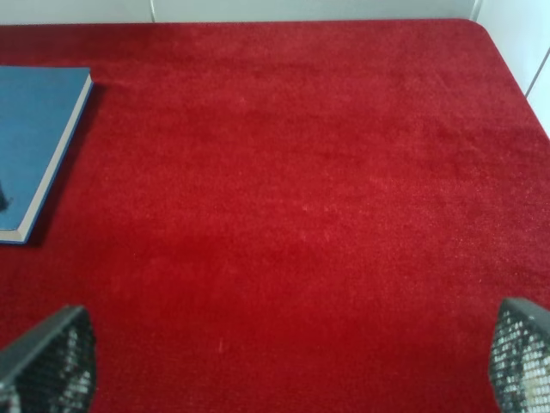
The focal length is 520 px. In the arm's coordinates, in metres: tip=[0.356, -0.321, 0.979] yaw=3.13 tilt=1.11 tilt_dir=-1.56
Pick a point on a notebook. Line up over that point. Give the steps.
Notebook: pixel (33, 137)
Where the gripper would land: below the image
Offset right in the image ~ -0.230 m
Offset up in the image ~ 0.305 m
Image right, in the arm's axes = (cos(yaw), sin(yaw)) = (cos(3.13), sin(3.13)) = (-1.000, 0.012)
Image up, in the arm's axes = (-sin(yaw), cos(yaw)) = (-0.012, -1.000)
Move = offset right * image right + offset up * image up = -0.230 * (-1.000, 0.012) + 0.305 * (-0.012, -1.000) = (0.226, -0.308) m
New position = tip + move = (0.356, -0.321) + (0.226, -0.308) = (0.582, -0.629) m
Distance to move = sqrt(0.226**2 + (-0.308)**2) = 0.382 m
Lined up before the move (within 0.02 m)? 0.382 >= 0.02, so no
